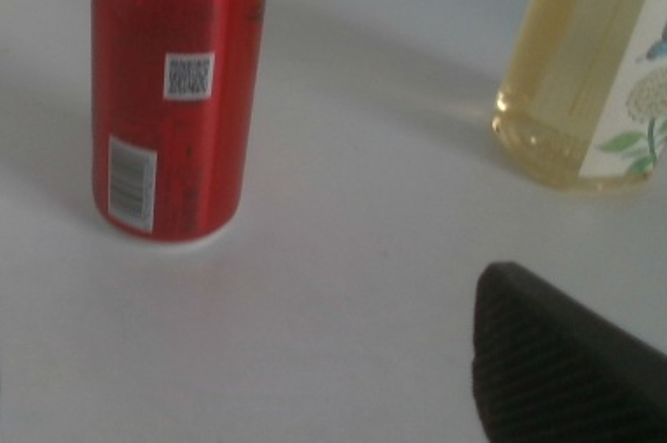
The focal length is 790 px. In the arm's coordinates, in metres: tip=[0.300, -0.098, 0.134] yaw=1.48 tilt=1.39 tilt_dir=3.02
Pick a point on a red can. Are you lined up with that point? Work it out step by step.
Red can: at (177, 23)
Going straight down, the gripper lands: below the picture
Gap right in the picture: about -0.013 m
Gap up in the picture: about 0.121 m
Picture right, in the arm's axes = (cos(yaw), sin(yaw)) = (cos(1.48), sin(1.48)) = (0.091, 0.996)
Picture up, in the arm's axes = (-sin(yaw), cos(yaw)) = (-0.996, 0.091)
Move = gap right * picture right + gap up * picture up = -0.013 * (0.091, 0.996) + 0.121 * (-0.996, 0.091) = (-0.122, -0.002) m
Target = tip + move = (0.300, -0.098) + (-0.122, -0.002) = (0.178, -0.100) m
Distance to move = sqrt((-0.122)^2 + (-0.002)^2) = 0.122 m
Lined up (within 0.02 m)? 0.122 >= 0.02, so no
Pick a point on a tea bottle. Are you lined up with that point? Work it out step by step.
Tea bottle: at (641, 7)
Going straight down, the gripper lands: below the picture
Gap right in the picture: about 0.157 m
Gap up in the picture: about 0.181 m
Picture right, in the arm's axes = (cos(yaw), sin(yaw)) = (cos(1.48), sin(1.48)) = (0.091, 0.996)
Picture up, in the arm's axes = (-sin(yaw), cos(yaw)) = (-0.996, 0.091)
Move = gap right * picture right + gap up * picture up = 0.157 * (0.091, 0.996) + 0.181 * (-0.996, 0.091) = (-0.166, 0.173) m
Target = tip + move = (0.300, -0.098) + (-0.166, 0.173) = (0.134, 0.075) m
Distance to move = sqrt((-0.166)^2 + 0.173^2) = 0.240 m
Lined up (within 0.02 m)? 0.240 >= 0.02, so no
